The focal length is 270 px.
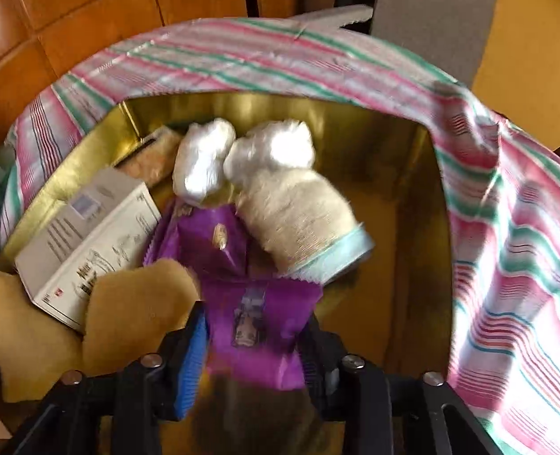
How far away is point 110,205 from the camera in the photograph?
0.438 ft

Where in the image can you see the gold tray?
(421, 210)

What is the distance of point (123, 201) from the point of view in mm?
135

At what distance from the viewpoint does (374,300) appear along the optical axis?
156 millimetres

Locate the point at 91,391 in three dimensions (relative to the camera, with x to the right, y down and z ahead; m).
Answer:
(-0.054, 0.048, 0.055)

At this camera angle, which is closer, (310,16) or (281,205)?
(281,205)

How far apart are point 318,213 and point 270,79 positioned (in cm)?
24.1

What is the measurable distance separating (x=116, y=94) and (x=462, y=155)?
46.1 cm

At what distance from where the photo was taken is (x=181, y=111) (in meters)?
0.22

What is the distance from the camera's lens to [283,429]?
0.384 ft

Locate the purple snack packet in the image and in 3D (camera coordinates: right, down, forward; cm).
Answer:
[257, 326], at (-0.8, 3.6, 9.6)

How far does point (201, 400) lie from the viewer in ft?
0.41

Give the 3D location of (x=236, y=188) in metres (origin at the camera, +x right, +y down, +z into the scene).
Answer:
(-0.031, -0.028, 0.194)

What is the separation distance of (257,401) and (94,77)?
1.963 feet

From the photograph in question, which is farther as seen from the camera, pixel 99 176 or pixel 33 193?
pixel 33 193

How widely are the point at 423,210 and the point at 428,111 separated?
0.18 metres

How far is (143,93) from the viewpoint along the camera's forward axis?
31.5 cm

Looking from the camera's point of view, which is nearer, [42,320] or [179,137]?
[42,320]

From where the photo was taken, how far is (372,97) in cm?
27.4
